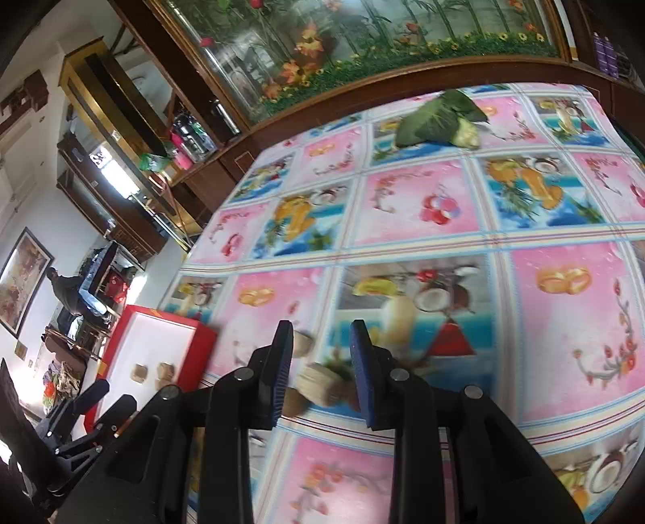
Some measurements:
<question>If I'm looking through this camera, how far away is the spot at pixel (227,87)?
A: 54.0 centimeters
B: 75.9 centimeters
C: 106.9 centimeters</question>
<answer>C</answer>
<question>Depth estimate for the spot at pixel (342,132), please.
A: 118.7 centimeters
B: 69.5 centimeters
C: 40.7 centimeters</question>
<answer>C</answer>
<question>Out of the spot at pixel (106,258) and the spot at pixel (137,315), which is closer in?
A: the spot at pixel (137,315)
B: the spot at pixel (106,258)</question>
<answer>A</answer>
